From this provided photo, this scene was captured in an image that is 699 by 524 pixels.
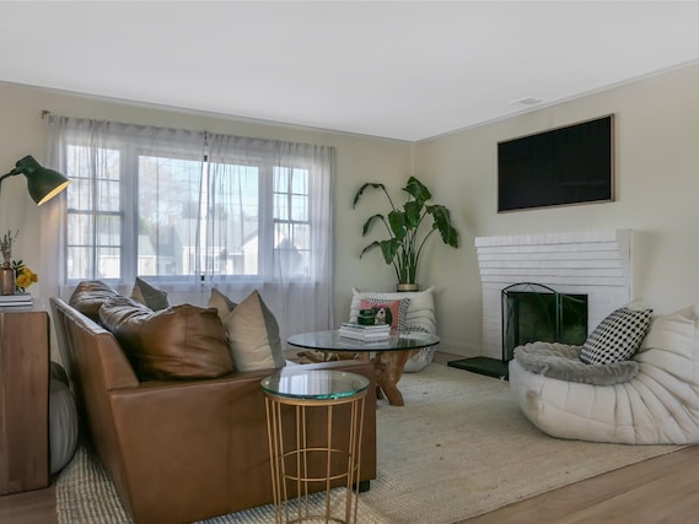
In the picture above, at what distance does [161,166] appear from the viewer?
15.8ft

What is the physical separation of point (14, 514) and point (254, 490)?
3.25 feet

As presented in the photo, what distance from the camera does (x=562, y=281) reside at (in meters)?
4.61

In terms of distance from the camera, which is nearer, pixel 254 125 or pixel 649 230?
pixel 649 230

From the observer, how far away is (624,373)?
2938mm

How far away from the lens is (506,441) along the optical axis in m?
2.99

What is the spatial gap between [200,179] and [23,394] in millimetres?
2953

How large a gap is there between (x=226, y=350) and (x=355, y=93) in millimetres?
2991

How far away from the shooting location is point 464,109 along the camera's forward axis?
16.2 feet

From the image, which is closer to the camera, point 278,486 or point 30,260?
point 278,486

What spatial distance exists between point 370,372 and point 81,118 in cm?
361

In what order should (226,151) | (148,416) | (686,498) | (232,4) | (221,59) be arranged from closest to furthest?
(148,416) → (686,498) → (232,4) → (221,59) → (226,151)

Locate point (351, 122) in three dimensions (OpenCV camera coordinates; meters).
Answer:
(0.03, -1.40, 5.37)

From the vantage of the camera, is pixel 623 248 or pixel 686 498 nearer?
pixel 686 498

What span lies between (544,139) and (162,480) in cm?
424

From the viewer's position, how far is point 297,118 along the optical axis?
17.1 ft

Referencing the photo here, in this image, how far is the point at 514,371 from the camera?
3302mm

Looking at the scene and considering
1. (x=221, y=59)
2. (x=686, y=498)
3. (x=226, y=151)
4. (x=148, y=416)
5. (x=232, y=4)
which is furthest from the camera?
(x=226, y=151)

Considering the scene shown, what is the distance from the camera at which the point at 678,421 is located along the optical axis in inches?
113

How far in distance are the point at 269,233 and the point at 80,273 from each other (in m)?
1.72

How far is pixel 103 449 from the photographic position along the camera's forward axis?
7.53ft

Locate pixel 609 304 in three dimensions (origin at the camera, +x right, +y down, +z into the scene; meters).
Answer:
(2.06, 0.34, 4.24)

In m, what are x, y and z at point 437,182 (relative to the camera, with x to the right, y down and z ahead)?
(0.99, -0.89, 5.99)
